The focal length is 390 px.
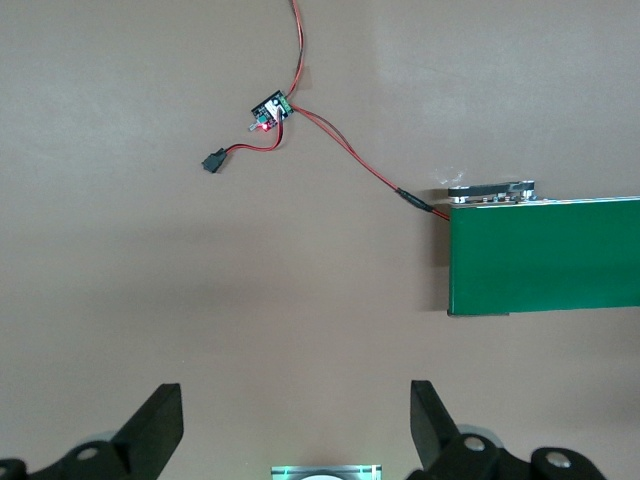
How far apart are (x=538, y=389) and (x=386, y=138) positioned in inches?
18.90

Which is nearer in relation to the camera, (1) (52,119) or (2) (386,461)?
(1) (52,119)

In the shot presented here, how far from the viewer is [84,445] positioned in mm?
105

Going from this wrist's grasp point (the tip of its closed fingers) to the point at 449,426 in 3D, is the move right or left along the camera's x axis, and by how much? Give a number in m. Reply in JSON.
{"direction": "right", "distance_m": 0.048}

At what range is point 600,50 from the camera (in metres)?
0.512

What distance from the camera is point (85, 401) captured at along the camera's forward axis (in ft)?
2.175

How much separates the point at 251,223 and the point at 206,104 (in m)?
0.179

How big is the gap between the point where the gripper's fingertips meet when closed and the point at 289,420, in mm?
555

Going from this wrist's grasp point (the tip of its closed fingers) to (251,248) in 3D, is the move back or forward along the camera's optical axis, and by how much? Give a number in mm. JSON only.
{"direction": "forward", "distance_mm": 427}

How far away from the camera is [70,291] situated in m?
0.615

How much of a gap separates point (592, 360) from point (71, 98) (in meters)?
0.888

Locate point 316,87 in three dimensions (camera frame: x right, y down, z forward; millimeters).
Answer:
(-9, -216, 533)

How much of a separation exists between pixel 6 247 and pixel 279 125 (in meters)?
0.469

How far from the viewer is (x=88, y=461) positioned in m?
0.100

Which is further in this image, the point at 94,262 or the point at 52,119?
the point at 94,262

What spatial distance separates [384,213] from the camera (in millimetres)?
573

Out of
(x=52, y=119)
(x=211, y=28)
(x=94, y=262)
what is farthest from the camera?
(x=94, y=262)

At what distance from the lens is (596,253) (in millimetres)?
504

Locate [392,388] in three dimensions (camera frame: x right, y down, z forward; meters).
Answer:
(0.115, 0.239, 0.642)

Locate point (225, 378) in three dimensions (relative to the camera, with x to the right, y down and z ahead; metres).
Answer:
(-0.163, 0.224, 0.645)

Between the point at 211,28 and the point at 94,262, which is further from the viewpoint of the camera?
the point at 94,262

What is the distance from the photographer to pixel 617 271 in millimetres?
507

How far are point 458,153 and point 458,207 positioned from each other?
9.6 cm

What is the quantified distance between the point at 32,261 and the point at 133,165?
232 millimetres

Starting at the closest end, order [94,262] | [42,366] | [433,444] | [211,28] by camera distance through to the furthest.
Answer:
[433,444] → [211,28] → [94,262] → [42,366]

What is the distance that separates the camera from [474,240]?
20.07 inches

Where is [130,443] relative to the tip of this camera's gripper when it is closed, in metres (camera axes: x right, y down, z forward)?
(-0.046, -0.004, -0.051)
